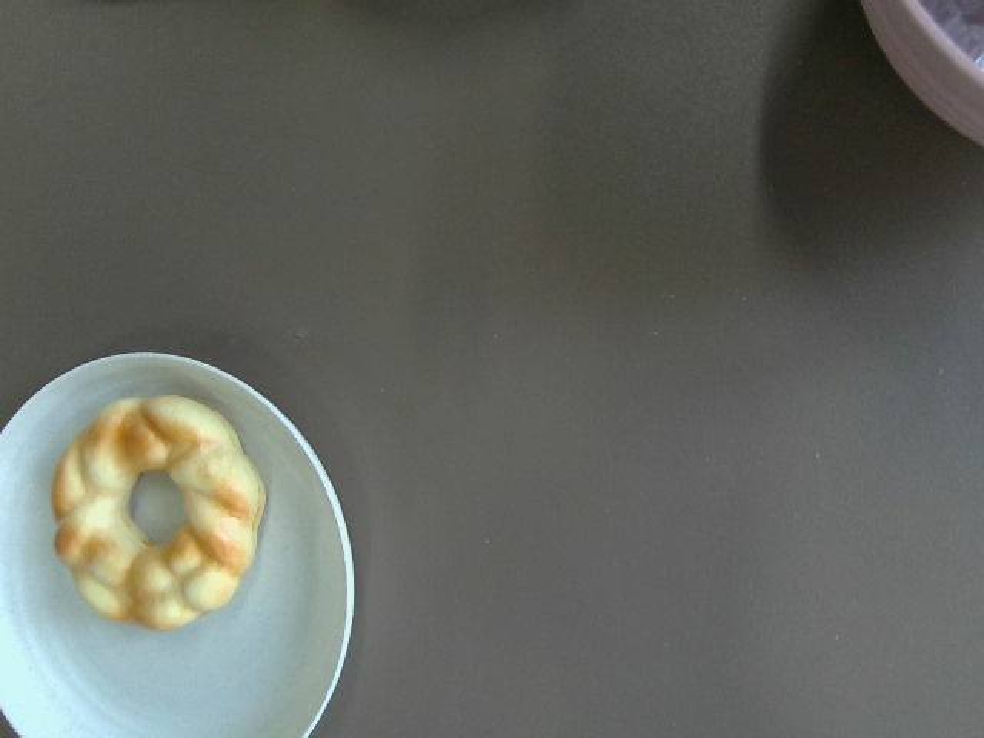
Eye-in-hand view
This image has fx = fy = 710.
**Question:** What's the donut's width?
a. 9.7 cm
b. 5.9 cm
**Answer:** a

